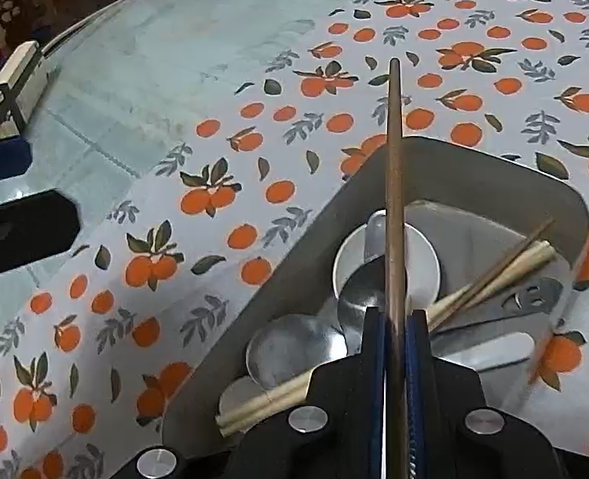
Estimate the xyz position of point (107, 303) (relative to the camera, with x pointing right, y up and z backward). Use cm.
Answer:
(-13.6, -4.6, -32.8)

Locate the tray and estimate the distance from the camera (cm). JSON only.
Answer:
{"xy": [476, 159], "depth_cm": 23.3}

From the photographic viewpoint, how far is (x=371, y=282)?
0.239m

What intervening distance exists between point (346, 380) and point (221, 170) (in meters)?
0.297

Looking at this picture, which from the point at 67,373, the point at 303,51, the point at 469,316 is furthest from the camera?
the point at 303,51

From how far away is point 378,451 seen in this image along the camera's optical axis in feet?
0.254

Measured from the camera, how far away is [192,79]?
19.14 inches

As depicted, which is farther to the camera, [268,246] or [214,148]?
[214,148]

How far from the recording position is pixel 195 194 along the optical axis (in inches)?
14.37

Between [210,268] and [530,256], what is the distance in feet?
0.646

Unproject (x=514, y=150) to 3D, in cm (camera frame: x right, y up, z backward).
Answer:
(14.2, 5.8, -28.8)

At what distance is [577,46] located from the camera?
1.091 feet

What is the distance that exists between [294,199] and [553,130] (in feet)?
0.608

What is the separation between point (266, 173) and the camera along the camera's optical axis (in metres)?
0.352

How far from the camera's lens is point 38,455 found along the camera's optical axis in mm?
271

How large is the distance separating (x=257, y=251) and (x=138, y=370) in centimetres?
10.9

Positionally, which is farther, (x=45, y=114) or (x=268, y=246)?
(x=45, y=114)

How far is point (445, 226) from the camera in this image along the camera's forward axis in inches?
10.64
